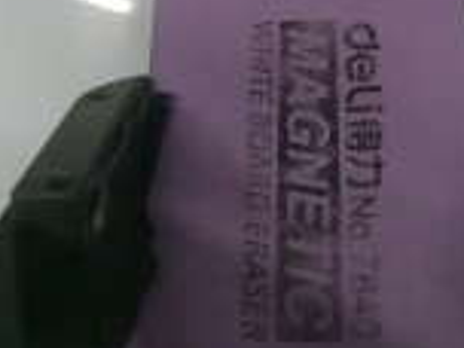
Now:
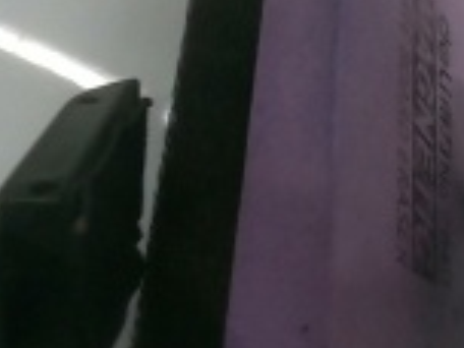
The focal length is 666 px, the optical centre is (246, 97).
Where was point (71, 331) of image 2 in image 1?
on the gripper
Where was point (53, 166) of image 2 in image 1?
on the gripper
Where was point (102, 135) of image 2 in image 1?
on the gripper
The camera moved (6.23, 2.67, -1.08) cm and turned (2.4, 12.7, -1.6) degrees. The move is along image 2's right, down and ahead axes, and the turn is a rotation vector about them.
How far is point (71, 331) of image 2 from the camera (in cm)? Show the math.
Same point in image 1: it moves with the camera, so can't triangulate
Estimated depth ≈ 7.3 cm
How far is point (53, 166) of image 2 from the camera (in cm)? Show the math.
Same point in image 1: it moves with the camera, so can't triangulate
Estimated depth ≈ 7.4 cm
